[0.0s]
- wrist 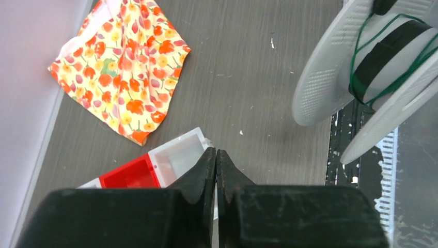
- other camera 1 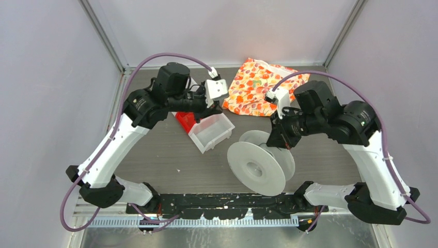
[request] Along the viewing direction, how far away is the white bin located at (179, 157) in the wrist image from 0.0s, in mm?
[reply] around 530 millimetres
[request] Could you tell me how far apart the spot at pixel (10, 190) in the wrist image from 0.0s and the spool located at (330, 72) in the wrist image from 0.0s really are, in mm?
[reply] around 757 millimetres
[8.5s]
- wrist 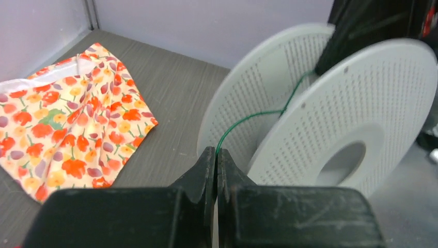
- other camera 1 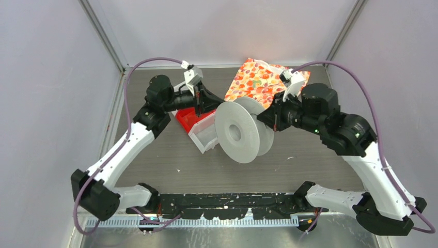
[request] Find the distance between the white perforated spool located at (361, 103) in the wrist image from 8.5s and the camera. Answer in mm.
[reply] around 141 millimetres
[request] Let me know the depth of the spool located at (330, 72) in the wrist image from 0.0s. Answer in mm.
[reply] around 206 millimetres
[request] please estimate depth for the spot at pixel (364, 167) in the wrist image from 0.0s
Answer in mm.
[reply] around 455 millimetres
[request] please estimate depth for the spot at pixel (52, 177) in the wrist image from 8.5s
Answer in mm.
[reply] around 404 millimetres
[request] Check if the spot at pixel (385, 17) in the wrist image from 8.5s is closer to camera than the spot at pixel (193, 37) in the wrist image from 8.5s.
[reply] yep
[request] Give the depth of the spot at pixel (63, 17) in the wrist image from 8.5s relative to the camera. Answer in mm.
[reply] around 662 millimetres
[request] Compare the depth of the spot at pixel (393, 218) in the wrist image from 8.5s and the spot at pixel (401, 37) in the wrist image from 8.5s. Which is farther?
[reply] the spot at pixel (393, 218) in the wrist image from 8.5s
